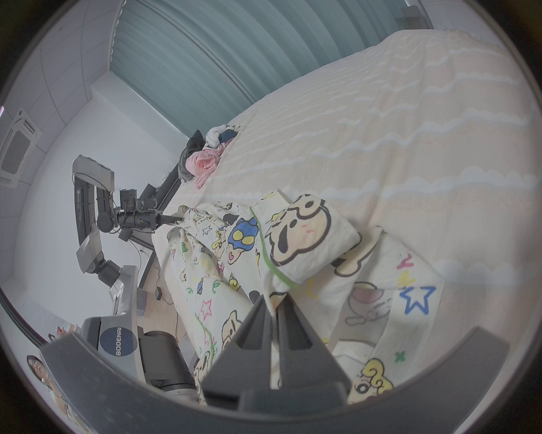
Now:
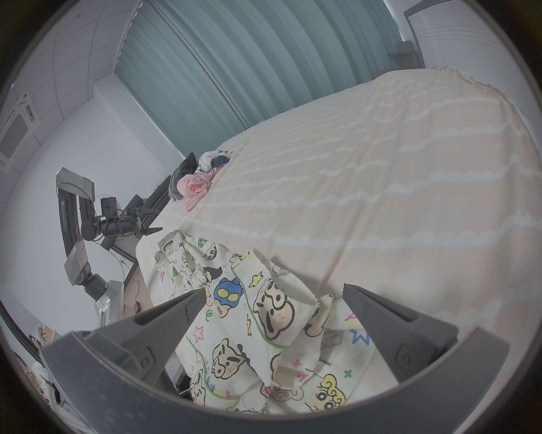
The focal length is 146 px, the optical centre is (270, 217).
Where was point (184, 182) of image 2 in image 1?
[192, 159]
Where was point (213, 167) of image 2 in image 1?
[221, 142]
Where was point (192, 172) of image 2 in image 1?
[200, 149]
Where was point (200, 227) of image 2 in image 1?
[210, 199]
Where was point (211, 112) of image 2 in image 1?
[214, 92]
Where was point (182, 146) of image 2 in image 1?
[189, 131]
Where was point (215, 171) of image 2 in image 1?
[224, 146]
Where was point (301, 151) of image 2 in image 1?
[314, 109]
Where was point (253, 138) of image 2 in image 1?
[260, 109]
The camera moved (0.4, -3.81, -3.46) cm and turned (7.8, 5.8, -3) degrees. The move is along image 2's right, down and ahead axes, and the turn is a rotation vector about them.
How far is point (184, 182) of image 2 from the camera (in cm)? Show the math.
Same point in image 1: (192, 159)
Lens distortion: too large to triangulate
Estimated depth ~ 64.0 cm
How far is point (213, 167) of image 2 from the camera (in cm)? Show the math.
Same point in image 1: (221, 142)
Lens distortion: too large to triangulate
Estimated depth ~ 77.8 cm
